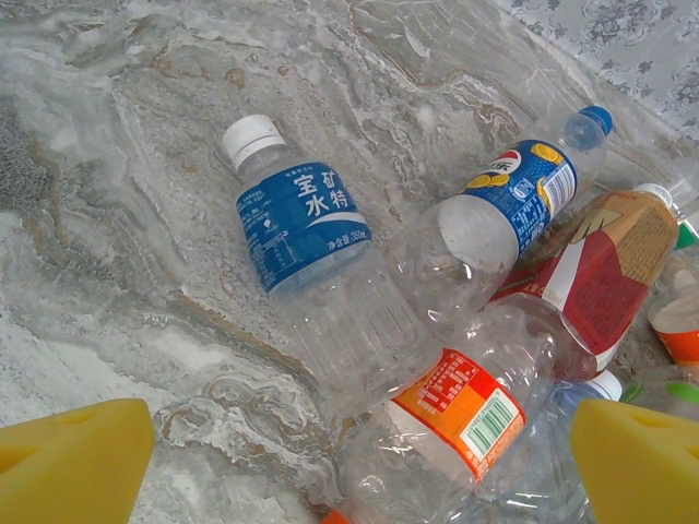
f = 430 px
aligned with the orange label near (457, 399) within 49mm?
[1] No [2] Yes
1
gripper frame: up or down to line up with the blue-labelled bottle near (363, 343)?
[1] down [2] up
1
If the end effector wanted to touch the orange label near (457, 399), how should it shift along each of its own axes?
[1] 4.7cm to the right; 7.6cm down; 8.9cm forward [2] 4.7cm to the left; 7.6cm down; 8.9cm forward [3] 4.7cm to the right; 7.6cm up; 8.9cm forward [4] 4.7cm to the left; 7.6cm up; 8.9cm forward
1
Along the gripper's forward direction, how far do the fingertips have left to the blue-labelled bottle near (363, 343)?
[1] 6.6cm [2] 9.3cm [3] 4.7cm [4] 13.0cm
2
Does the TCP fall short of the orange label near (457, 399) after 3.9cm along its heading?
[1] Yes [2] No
1
